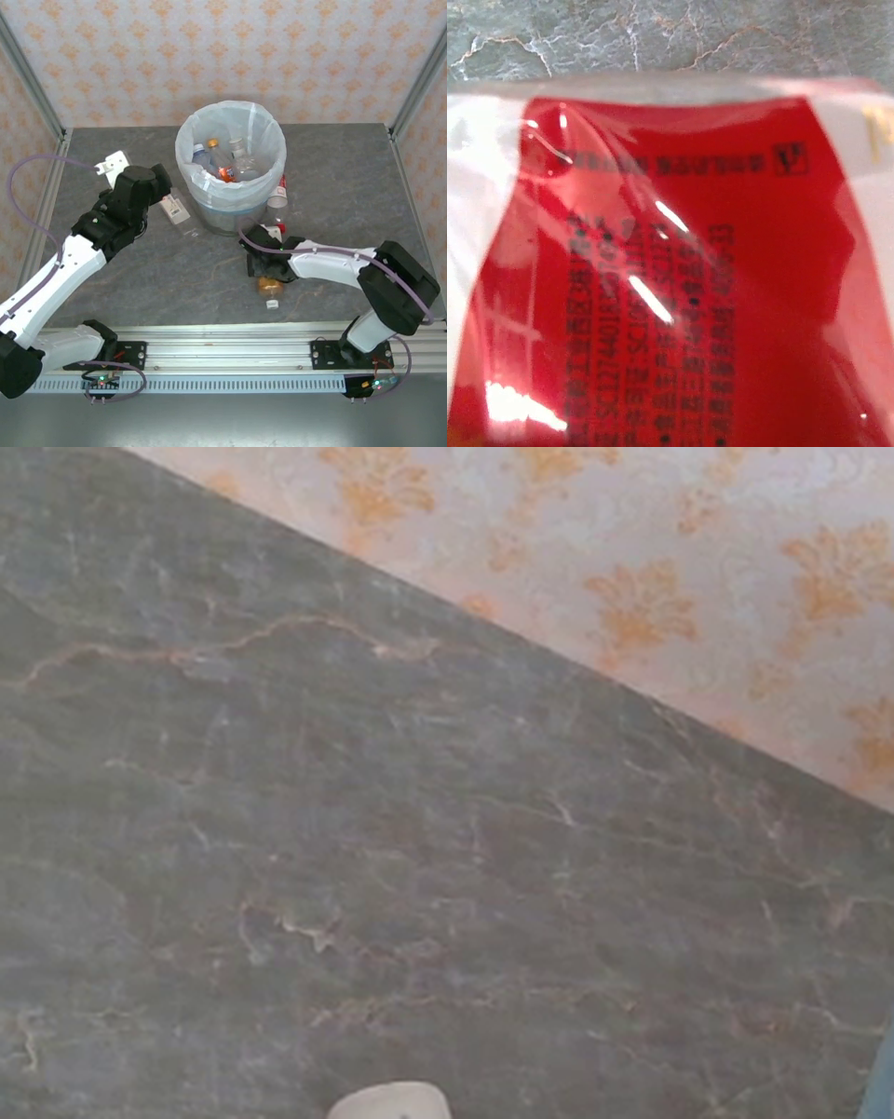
Question: What's the range from the camera to the surface at <15, 639>, in mm? Return JSON.
Answer: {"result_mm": 467}

Question: Please tell me whether the surface at <180, 674> or the surface at <461, 617> is farther from the camera. Return JSON.
Answer: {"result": "surface at <461, 617>"}

Question: How far from the camera would you say the surface at <684, 1011> is, in mm? Return JSON.
Answer: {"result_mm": 453}

Question: Is the surface at <147, 494> out past 1000 mm from the camera? Return JSON.
Answer: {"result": false}

